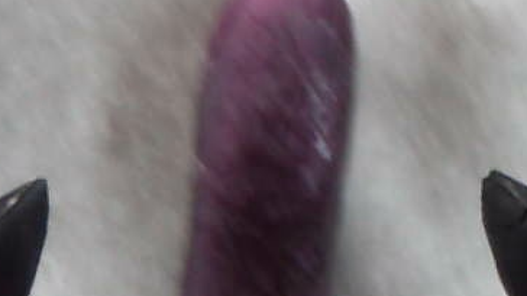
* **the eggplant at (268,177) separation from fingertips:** 2.8 cm
